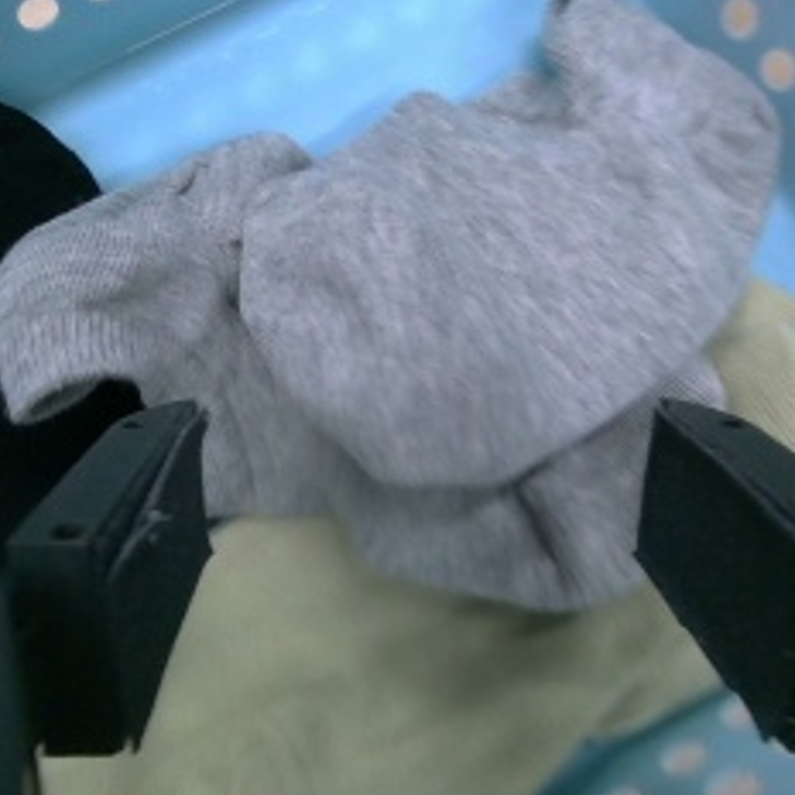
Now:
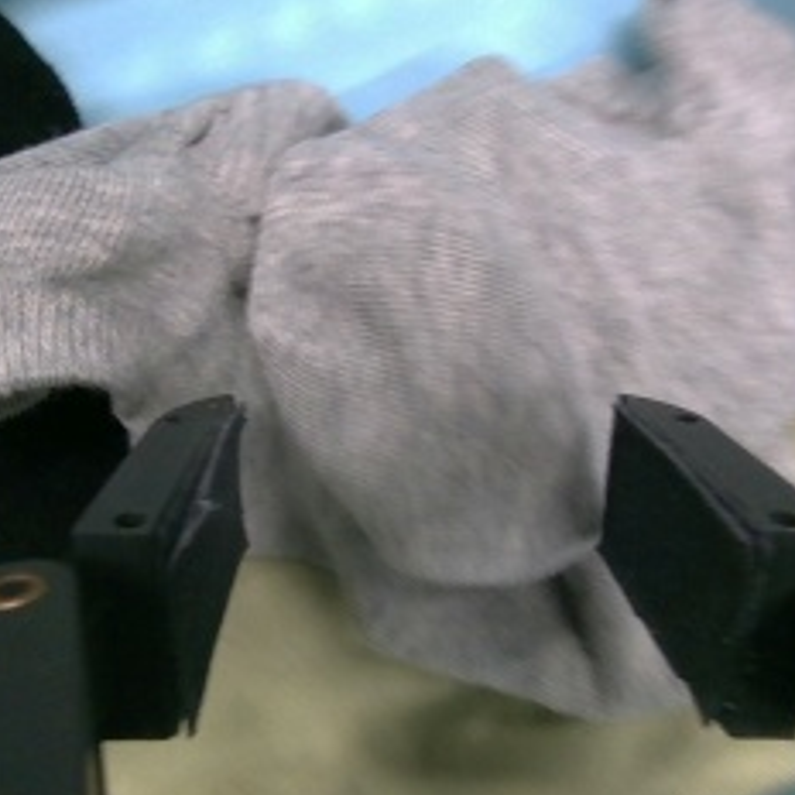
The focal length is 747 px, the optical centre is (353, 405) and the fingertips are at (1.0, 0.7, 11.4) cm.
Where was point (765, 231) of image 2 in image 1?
[657, 191]
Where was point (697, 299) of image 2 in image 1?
[608, 256]
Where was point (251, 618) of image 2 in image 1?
[276, 567]
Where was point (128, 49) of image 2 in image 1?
[132, 129]
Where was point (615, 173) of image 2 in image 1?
[526, 166]
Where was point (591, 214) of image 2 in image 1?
[511, 203]
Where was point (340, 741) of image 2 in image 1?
[361, 664]
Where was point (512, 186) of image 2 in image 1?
[443, 193]
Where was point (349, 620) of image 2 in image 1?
[358, 561]
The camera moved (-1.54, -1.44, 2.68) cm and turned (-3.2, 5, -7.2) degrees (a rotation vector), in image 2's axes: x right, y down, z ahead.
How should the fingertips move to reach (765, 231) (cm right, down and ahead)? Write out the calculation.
Same point in image 1: (657, 191)
Lens distortion: small
With the camera's turn undone = (657, 191) rotated by (3.2, -5, 7.2) degrees = (614, 188)
Shift in x = 614 - 765 = -151 px
Pixels from centre = 614 - 353 = 261 px
Depth = (focal length × move right - pixels from centre × move ahead) / shift = (747 × (-1.54) - 261 × 2.68) / (-151) = (-1150.38 - 699.48) / (-151) = -1849.86 / (-151) = 12.3 cm
Right of the camera = (x - centre x) × depth / focal length = (765 - 353) × 12.3 / 747 = 6.8 cm
Down from the camera = (y - centre y) × depth / focal length = (231 - 405) × 12.3 / 747 = -2.9 cm
From the fingertips = (right, down, depth) - fingertips = (6.8, -2.9, 12.3) - (1.0, 0.7, 11.4) = (5.8, -3.6, 0.9) cm
Between the fingers? no
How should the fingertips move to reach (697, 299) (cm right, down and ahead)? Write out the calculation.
Same point in image 1: (608, 256)
Lens distortion: small
With the camera's turn undone = (608, 256) rotated by (3.2, -5, 7.2) degrees = (559, 246)
Shift in x = 559 - 697 = -138 px
Pixels from centre = 559 - 353 = 206 px
Depth = (focal length × move right - pixels from centre × move ahead) / shift = (747 × (-1.54) - 206 × 2.68) / (-138) = (-1150.38 - 552.08) / (-138) = -1702.46 / (-138) = 12.3 cm
Right of the camera = (x - centre x) × depth / focal length = (697 - 353) × 12.3 / 747 = 5.7 cm
Down from the camera = (y - centre y) × depth / focal length = (299 - 405) × 12.3 / 747 = -1.7 cm
From the fingertips = (right, down, depth) - fingertips = (5.7, -1.7, 12.3) - (1.0, 0.7, 11.4) = (4.7, -2.4, 0.9) cm
Between the fingers? no
